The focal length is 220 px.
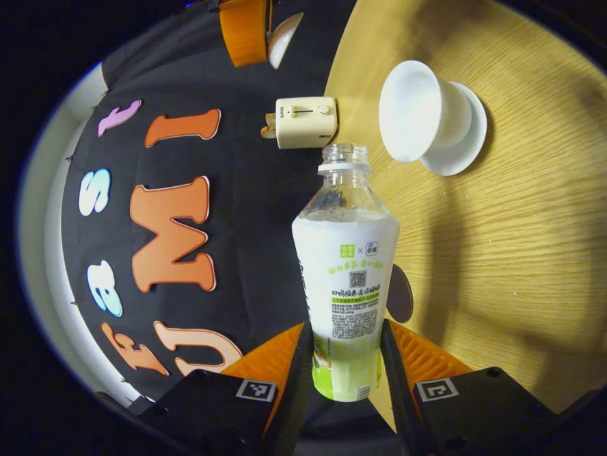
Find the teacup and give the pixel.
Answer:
[414,111]

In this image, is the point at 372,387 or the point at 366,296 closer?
the point at 366,296

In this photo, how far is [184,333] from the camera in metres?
0.526

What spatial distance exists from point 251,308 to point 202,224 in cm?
29.1

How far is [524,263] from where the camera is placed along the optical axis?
2.64 inches

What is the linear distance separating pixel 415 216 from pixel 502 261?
0.110 metres

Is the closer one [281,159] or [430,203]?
[430,203]

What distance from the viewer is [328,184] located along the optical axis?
10.4 centimetres

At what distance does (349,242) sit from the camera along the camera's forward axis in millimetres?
85

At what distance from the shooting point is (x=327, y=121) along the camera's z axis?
1.489 ft

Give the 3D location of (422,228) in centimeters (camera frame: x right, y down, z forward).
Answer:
(10.8, 0.0, 17.8)

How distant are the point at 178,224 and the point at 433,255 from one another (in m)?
0.613

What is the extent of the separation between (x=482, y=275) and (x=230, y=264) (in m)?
0.565

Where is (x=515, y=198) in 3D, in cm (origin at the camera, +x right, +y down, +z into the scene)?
(10.8, -2.0, 7.2)

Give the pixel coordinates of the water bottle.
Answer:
(345, 272)

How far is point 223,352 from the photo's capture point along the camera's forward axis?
52.9 centimetres

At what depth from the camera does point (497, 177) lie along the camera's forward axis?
8.3cm

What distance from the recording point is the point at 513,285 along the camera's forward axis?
0.074m

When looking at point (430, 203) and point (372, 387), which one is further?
point (430, 203)
